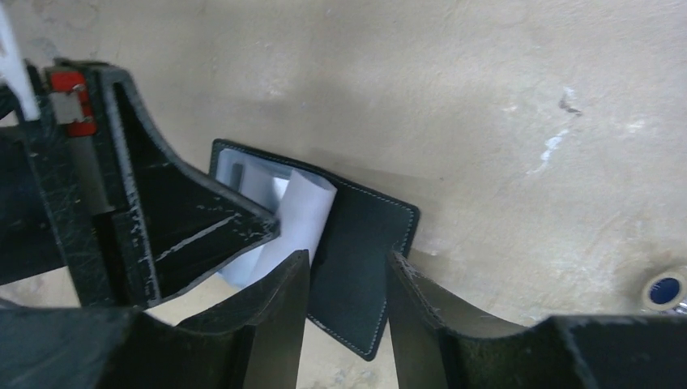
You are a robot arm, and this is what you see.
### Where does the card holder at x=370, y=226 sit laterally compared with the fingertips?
1.5cm to the right.

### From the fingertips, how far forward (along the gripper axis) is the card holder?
5.6cm.

